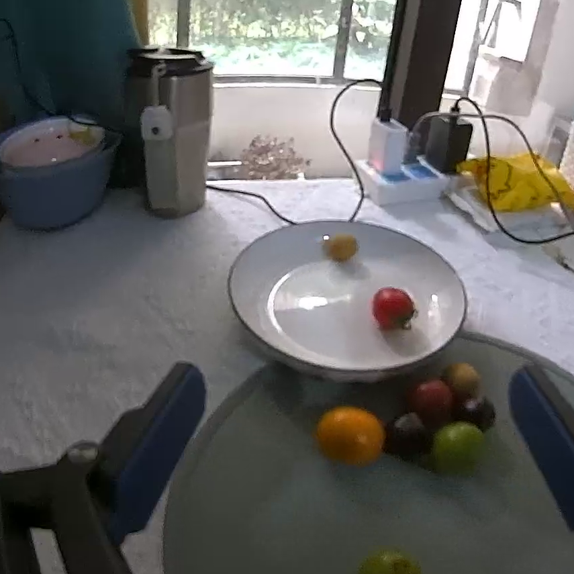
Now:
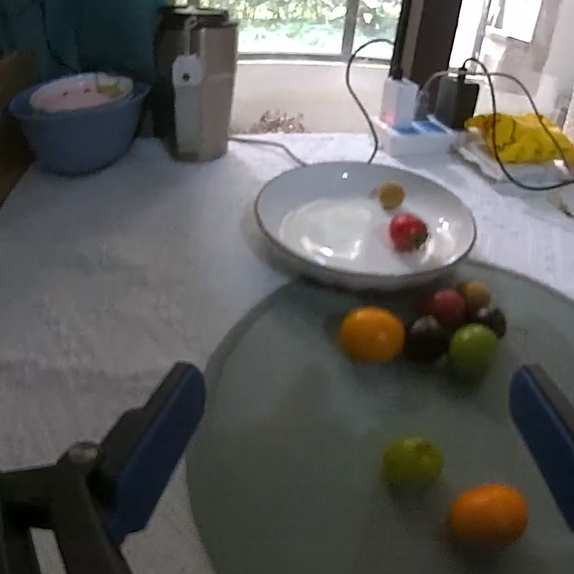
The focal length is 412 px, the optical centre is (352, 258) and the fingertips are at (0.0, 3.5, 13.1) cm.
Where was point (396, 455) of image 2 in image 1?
[374, 569]
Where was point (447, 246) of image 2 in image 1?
[434, 329]
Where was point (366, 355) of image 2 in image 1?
[345, 457]
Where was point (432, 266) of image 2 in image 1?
[418, 354]
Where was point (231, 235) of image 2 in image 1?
[205, 309]
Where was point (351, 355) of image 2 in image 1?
[328, 457]
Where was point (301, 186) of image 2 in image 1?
[278, 256]
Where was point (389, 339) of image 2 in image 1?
[369, 442]
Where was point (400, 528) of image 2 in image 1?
out of view
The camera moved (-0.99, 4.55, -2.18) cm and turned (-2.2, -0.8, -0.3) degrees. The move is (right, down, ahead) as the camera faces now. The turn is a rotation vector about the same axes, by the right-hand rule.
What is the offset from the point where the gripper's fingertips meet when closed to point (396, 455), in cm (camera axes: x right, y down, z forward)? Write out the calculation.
Same point in image 1: (374, 569)
Lens distortion: too large to triangulate
Depth ≈ 17.5 cm
Right of the camera ≈ 2.1 cm
Down from the camera ≈ 9.1 cm
From the fingertips = (right, down, depth) - fingertips = (2.1, 9.1, 17.5) - (0.0, 3.5, 13.1) = (2.1, 5.6, 4.4) cm
Between the fingers? no
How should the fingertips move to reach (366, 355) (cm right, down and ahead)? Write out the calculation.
Same point in image 1: (345, 457)
Lens distortion: too large to triangulate
Depth ≈ 23.1 cm
Right of the camera = (x - centre x) * depth / focal length = (366 - 352) * 23.1 / 412 = 0.8 cm
Down from the camera = (y - centre y) * depth / focal length = (355 - 258) * 23.1 / 412 = 5.4 cm
From the fingertips = (right, down, depth) - fingertips = (0.8, 5.4, 23.1) - (0.0, 3.5, 13.1) = (0.8, 1.9, 10.0) cm
Between the fingers? no
